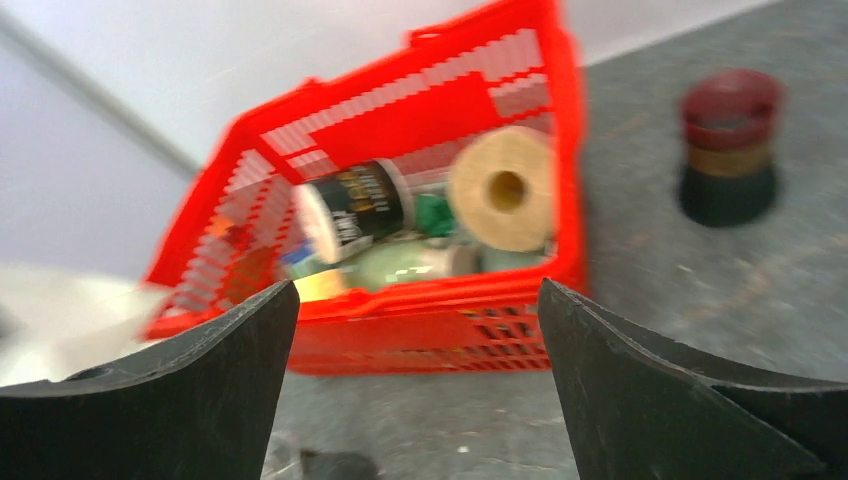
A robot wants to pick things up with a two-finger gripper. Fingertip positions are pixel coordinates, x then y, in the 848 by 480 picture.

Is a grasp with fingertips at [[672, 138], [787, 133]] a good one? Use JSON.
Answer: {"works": true}

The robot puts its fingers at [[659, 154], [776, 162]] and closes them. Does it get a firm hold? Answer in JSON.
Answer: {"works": false, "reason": "slips"}

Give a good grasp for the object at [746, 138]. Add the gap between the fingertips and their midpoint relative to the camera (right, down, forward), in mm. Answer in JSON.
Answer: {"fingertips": [[669, 138], [792, 126]], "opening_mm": 90, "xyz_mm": [271, -96, 380]}

